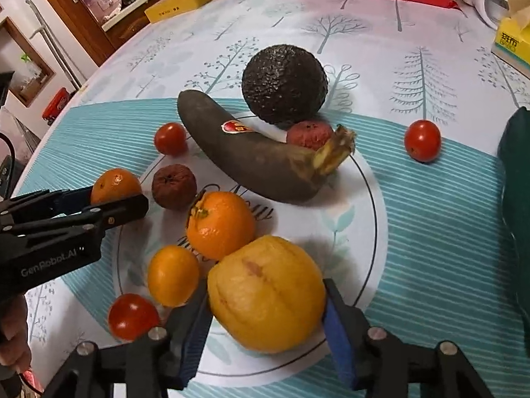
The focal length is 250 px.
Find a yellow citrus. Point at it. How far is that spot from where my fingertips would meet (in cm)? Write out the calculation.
Where the fingertips would meet: pixel (268, 287), depth ≈ 12.9 cm
Yellow citrus: pixel (267, 293), depth ≈ 8.8 cm
Ahead = object depth - fingertip depth = 8.8 - 12.9 = -4.1 cm
Right of the fingertips ≈ -0.1 cm
Down from the fingertips ≈ -1.0 cm
Straight-line distance = √(ahead² + right² + down²) = √((-4.1)² + (-0.1)² + (-1.0)²) = 4.2 cm
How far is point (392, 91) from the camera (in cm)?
17.7
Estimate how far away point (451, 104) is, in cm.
15.7
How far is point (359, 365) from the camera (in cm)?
6.4
